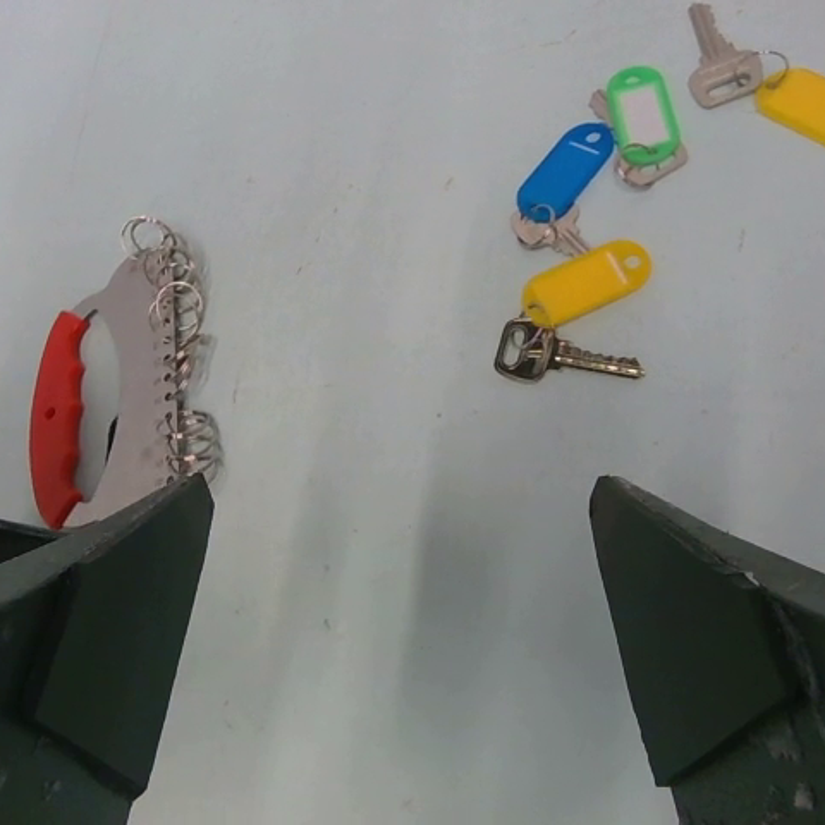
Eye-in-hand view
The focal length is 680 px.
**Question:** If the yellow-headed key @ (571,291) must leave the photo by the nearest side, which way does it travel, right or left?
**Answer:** right

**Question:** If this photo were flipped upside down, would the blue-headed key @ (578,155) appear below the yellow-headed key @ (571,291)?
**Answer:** yes

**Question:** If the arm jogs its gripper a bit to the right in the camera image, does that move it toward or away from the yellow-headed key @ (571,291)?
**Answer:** toward

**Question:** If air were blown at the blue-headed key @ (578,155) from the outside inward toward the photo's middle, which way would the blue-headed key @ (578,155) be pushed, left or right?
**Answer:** left

